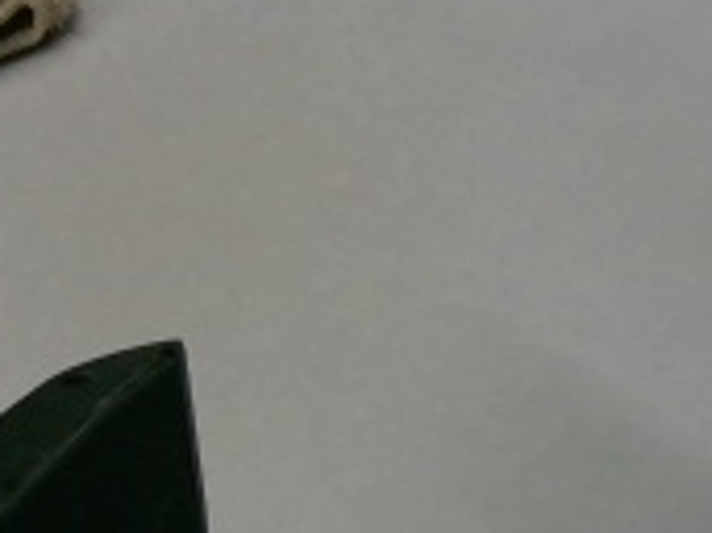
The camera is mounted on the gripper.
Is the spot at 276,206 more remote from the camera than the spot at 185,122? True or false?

False.

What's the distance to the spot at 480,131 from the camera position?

Roughly 19.8 centimetres.

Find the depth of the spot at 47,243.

Roughly 22.9 centimetres.

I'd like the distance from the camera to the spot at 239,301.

Roughly 19.4 centimetres.

